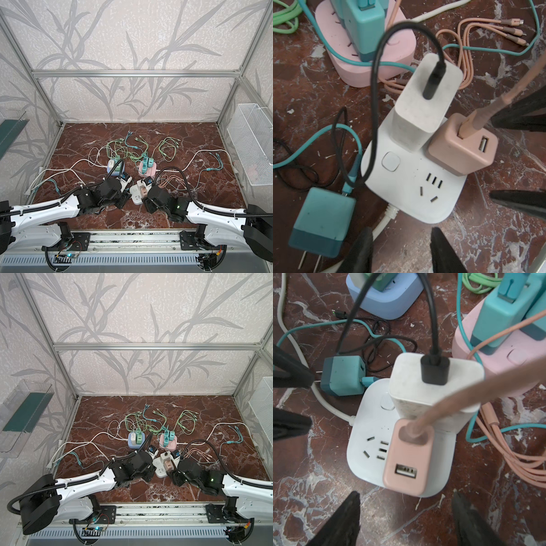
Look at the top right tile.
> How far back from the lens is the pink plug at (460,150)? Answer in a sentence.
The camera is separated from the pink plug at (460,150) by 116 mm.
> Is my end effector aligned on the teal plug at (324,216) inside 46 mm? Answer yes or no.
no
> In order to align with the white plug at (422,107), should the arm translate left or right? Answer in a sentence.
The side of the gripper that the white plug at (422,107) is on is the right.
